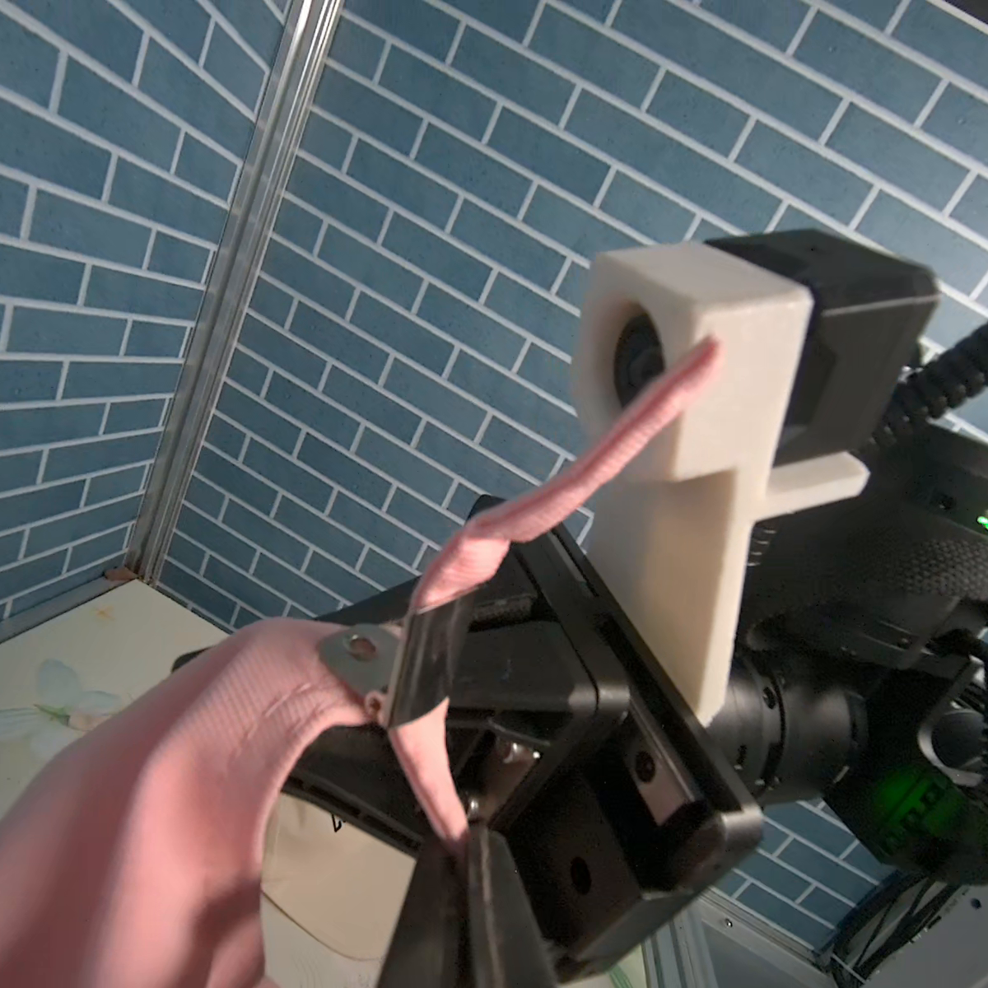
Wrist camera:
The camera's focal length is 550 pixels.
Is the fingertip distance to the pink strap at 430,781 shorter than 1 inch?
Answer: yes
